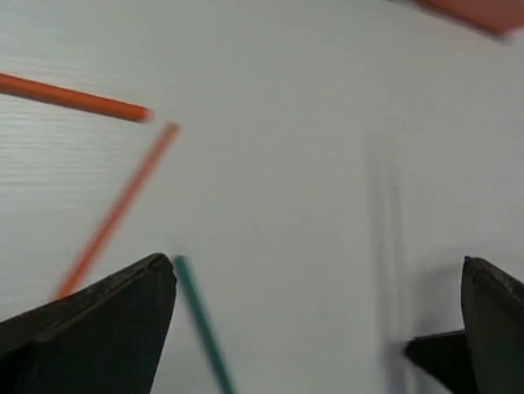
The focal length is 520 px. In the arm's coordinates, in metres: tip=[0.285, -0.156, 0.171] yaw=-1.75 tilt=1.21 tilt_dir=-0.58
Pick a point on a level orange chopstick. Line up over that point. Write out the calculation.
Level orange chopstick: at (29, 88)
Spot straight below the gripper: (94, 275)
Error right in the picture ~ -0.039 m
Error up in the picture ~ 0.086 m
Picture right, in the arm's axes = (cos(yaw), sin(yaw)) = (cos(-1.75), sin(-1.75)) = (-0.178, -0.984)
Picture up, in the arm's axes = (-sin(yaw), cos(yaw)) = (0.984, -0.178)
Move = error right * picture right + error up * picture up = -0.039 * (-0.178, -0.984) + 0.086 * (0.984, -0.178) = (0.092, 0.023) m
New position = tip + move = (0.285, -0.156) + (0.092, 0.023) = (0.377, -0.133) m
Length of the move = sqrt(0.092**2 + 0.023**2) = 0.095 m
Lined up to begin with (within 0.02 m)? 0.095 >= 0.02, so no
